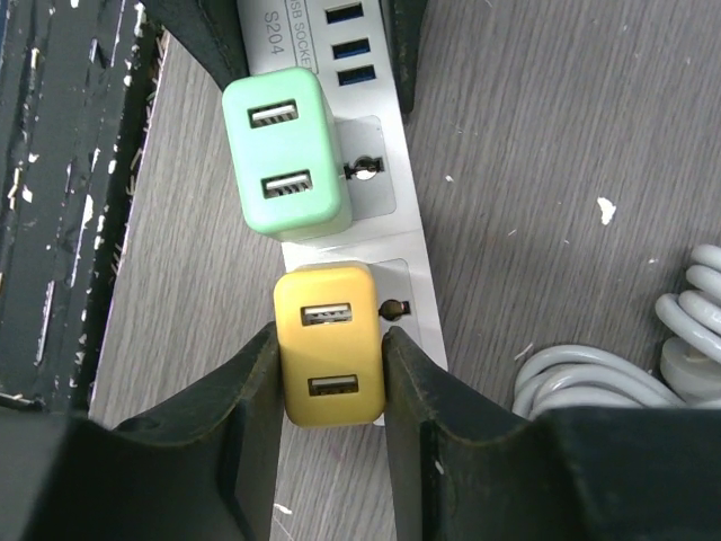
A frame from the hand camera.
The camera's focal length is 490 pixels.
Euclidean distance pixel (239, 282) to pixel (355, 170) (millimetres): 75
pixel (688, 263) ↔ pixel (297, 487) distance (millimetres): 185
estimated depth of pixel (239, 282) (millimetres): 205
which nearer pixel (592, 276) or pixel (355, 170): pixel (355, 170)
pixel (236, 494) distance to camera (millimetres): 78
